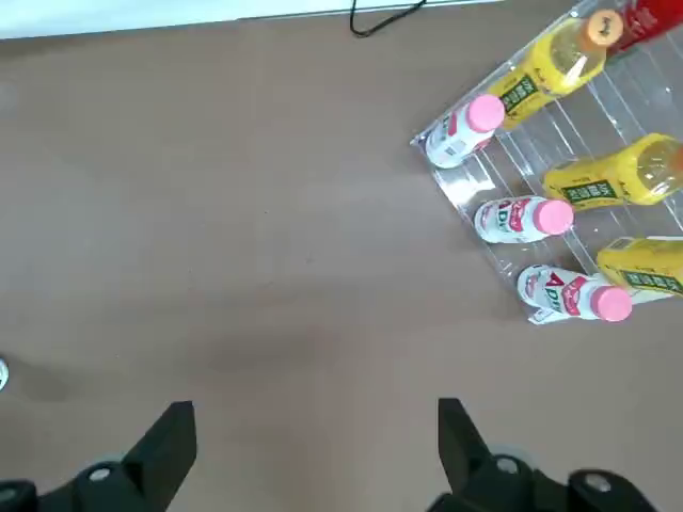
For alignment with the bottle @ (531, 218), how should the TCP move sideways and vertically in the tool frame? A rough figure will do. Tell me briefly. You'd go 23 cm to the right and 6 cm up.
What's the distance from the claw tips to the pink cap @ (485, 111)? A rough figure will do. Tell me briefly. The gap is 40 cm.
Where along the depth axis is the bottle @ (531, 218), counting from the camera? A rough figure will do. Tell me briefly. I'd say 48 cm.
